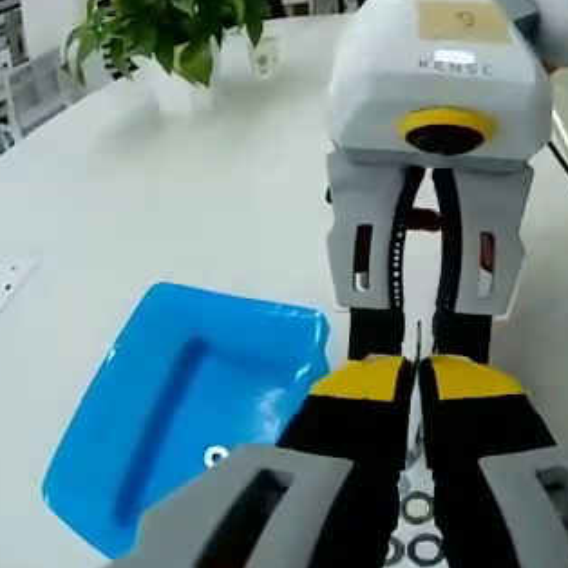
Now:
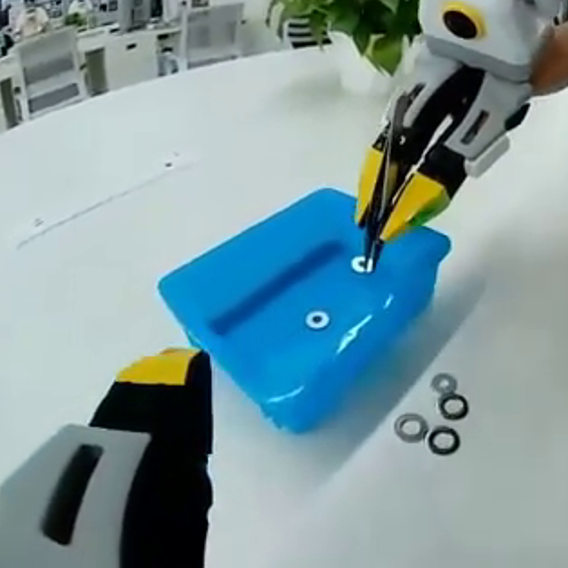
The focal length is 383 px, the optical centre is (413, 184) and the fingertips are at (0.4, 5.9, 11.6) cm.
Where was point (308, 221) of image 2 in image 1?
[159, 326]
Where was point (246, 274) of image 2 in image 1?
[117, 429]
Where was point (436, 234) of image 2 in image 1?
[305, 311]
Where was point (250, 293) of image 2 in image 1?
[134, 447]
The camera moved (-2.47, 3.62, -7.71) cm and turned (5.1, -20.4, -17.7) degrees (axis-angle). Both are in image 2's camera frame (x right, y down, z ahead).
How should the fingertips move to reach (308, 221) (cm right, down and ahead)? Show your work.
In image 1: (159, 326)
Lens distortion: too large to triangulate
Depth: about 30.1 cm
Right of the camera: about -8.5 cm
Down from the camera: about 3.0 cm
Offset = (right, down, depth) - fingertips = (-8.5, 3.0, 30.1) - (0.4, 5.9, 11.6) = (-8.9, -2.9, 18.5) cm
Between the fingers? no
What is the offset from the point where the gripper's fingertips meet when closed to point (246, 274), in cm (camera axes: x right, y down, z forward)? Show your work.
In image 1: (117, 429)
Lens distortion: too large to triangulate
Depth: about 25.5 cm
Right of the camera: about -12.1 cm
Down from the camera: about 6.5 cm
Offset = (right, down, depth) - fingertips = (-12.1, 6.5, 25.5) - (0.4, 5.9, 11.6) = (-12.5, 0.6, 13.9) cm
Between the fingers? no
